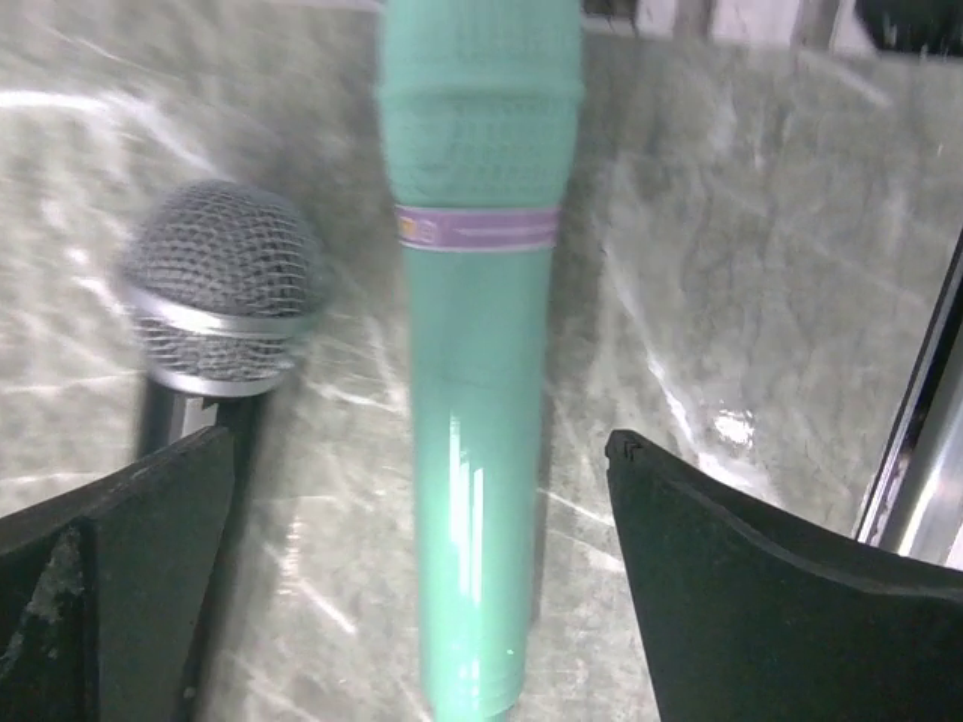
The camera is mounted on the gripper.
1. Is a right pan the correct fix for the silver grille at pixel [221, 286] being off-centre?
A) yes
B) no
B)
2. Numbering the items starting from the image's right edge, which gets number 1, the silver grille at pixel [221, 286] or the teal microphone at pixel [477, 376]?
A) the teal microphone
B) the silver grille
A)
